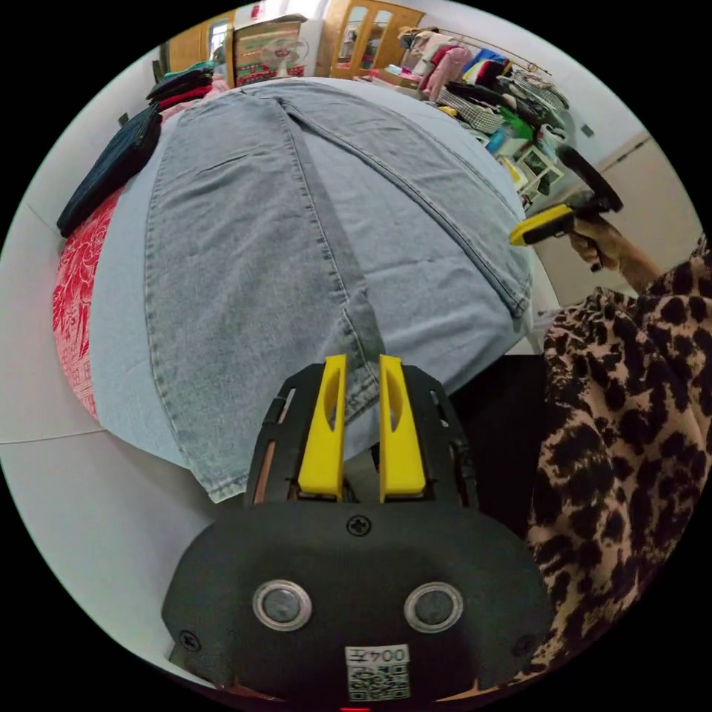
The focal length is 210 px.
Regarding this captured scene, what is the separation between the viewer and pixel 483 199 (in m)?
0.30

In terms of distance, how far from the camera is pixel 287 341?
20.8 centimetres

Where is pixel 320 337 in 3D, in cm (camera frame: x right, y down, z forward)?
(-4.1, -2.7, 21.5)

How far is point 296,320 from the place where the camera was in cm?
21.2

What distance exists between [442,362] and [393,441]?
0.19 meters

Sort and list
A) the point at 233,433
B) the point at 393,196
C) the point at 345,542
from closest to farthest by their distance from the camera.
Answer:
1. the point at 345,542
2. the point at 233,433
3. the point at 393,196

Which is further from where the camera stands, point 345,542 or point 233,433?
point 233,433

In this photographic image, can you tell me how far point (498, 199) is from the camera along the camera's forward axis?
1.048 feet

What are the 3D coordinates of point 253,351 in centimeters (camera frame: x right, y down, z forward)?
(-10.9, -1.1, 20.0)

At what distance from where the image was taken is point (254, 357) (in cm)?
20.0

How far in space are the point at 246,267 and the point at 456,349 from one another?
10.77 inches

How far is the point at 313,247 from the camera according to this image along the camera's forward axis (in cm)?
22.5

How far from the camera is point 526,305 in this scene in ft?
0.88

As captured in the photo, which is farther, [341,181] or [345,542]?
[341,181]

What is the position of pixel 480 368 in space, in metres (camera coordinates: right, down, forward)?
(0.171, 0.008, 0.269)

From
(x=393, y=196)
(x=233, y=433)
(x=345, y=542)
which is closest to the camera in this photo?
(x=345, y=542)

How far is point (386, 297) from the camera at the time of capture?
237 mm

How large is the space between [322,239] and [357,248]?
4.5cm

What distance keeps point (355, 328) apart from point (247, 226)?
0.644 feet

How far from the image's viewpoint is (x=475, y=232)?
282 mm

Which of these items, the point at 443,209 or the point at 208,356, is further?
the point at 443,209

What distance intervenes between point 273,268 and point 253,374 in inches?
4.72

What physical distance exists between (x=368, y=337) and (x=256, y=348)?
120 mm
